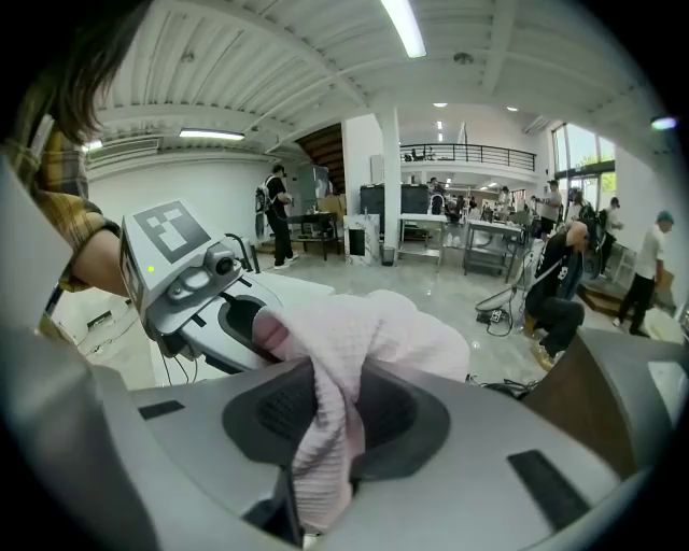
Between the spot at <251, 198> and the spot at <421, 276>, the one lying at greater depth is the spot at <251, 198>.
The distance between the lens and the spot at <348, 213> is 3.06 m.
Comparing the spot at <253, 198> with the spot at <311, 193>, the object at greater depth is the spot at <253, 198>.
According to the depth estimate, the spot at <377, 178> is 3.48 m from the camera.
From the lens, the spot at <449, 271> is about 2.18 m away.
